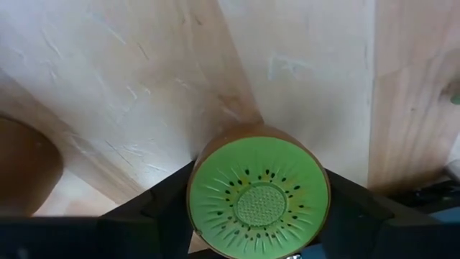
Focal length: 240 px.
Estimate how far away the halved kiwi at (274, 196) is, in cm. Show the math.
Actual span: about 4.7 cm
Opposite edges: (188, 196), (328, 196)
Span in pixels = 328 - 188 = 140 px
Depth = focal length * actual span / span in pixels = 240 * 4.7 / 140 = 8.1 cm
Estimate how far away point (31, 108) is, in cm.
8.0
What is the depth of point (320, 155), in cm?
11.5
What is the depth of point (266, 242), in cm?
8.3
